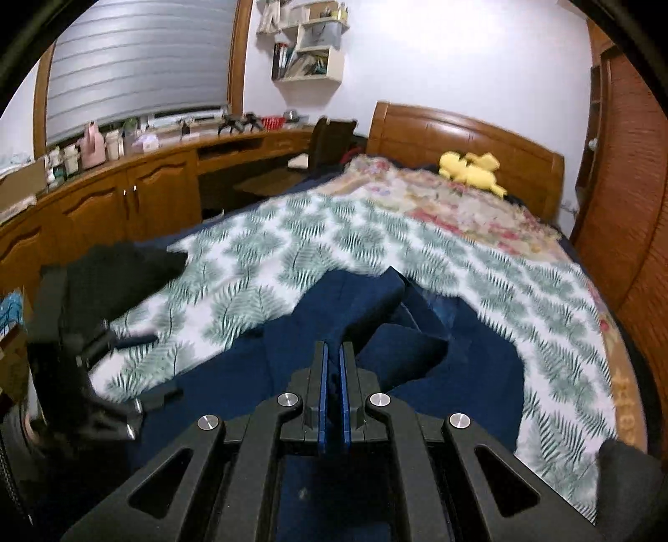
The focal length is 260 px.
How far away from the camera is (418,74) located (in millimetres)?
1371

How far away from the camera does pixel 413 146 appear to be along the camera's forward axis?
165.5 cm

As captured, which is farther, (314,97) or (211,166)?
(314,97)

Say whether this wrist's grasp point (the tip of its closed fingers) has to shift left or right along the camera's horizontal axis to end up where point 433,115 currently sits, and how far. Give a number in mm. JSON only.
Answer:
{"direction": "right", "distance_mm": 716}

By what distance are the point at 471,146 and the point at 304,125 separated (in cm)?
137.7

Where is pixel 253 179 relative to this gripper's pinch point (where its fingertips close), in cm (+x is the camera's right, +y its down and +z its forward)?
(-52.3, -71.0, 138.2)

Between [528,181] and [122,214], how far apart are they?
241.2cm

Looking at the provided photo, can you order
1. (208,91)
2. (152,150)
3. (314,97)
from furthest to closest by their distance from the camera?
(314,97) > (208,91) > (152,150)

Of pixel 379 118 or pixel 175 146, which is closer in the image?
pixel 175 146

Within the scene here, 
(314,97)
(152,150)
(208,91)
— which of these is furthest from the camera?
(314,97)

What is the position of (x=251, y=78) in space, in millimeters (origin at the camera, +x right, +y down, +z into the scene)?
(-652, -1596, 1463)

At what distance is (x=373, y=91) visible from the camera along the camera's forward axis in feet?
5.234

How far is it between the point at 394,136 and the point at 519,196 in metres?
1.023

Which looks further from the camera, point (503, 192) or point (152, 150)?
point (503, 192)

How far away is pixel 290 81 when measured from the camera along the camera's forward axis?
1615mm

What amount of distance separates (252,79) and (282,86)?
12.95 inches

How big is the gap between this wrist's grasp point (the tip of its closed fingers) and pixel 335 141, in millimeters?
1629

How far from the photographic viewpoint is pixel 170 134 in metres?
1.136

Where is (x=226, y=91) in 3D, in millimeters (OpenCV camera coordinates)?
(-795, -1413, 1393)

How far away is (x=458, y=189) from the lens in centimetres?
139.4

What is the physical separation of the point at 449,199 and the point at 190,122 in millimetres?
1644

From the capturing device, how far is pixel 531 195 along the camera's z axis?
4.503 ft

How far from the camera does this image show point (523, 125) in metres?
1.209

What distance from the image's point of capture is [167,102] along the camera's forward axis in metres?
1.068

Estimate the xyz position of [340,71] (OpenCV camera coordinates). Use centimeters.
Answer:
(3.9, -169.9, 156.1)

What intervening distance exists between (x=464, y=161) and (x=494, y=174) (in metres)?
0.265
